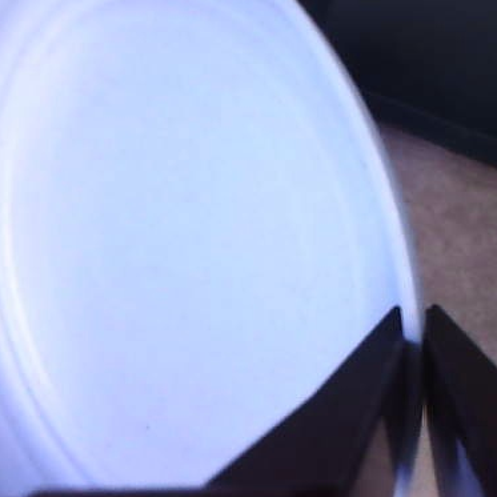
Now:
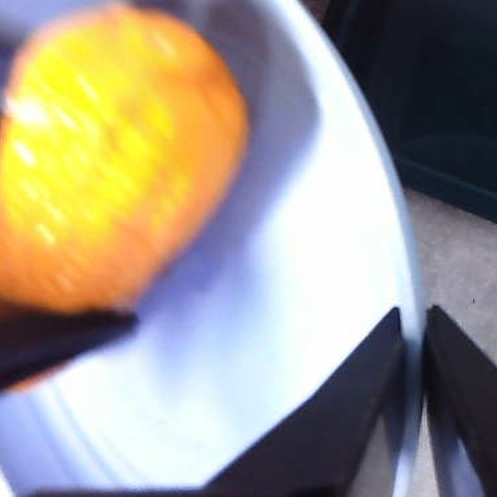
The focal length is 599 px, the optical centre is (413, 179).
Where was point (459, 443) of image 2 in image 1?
on the gripper
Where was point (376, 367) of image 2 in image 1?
on the gripper
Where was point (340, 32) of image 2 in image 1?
out of view
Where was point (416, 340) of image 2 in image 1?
on the gripper
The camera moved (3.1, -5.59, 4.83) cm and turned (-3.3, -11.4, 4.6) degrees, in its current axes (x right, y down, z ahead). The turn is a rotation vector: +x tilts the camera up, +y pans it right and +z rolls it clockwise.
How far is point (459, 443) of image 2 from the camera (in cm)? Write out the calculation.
In image 1: it moves with the camera, so can't triangulate
Depth by eye ~ 8.0 cm
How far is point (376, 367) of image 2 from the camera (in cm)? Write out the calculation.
In image 1: it moves with the camera, so can't triangulate
Depth by eye ~ 9.3 cm
